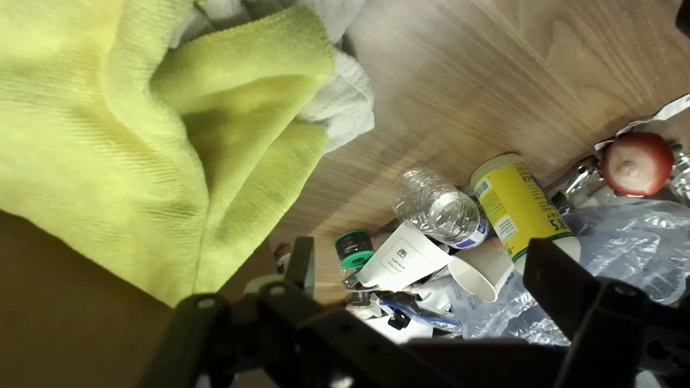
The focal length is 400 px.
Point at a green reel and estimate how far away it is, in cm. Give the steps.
Position in the image: (353, 249)
Edges: (338, 255), (372, 245)
Span in pixels = √((372 - 338)² + (255 - 245)²) = 35 px
Real span ≈ 4.5 cm
Depth = focal length · real span / span in pixels = 400 · 4.5 / 35 = 51.4 cm
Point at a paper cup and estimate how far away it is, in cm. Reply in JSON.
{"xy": [488, 261], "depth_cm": 57.4}
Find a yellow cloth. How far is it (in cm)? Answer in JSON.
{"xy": [97, 145], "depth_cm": 16.4}
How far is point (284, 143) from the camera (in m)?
0.244
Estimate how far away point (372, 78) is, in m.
0.292
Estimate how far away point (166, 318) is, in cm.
22.7
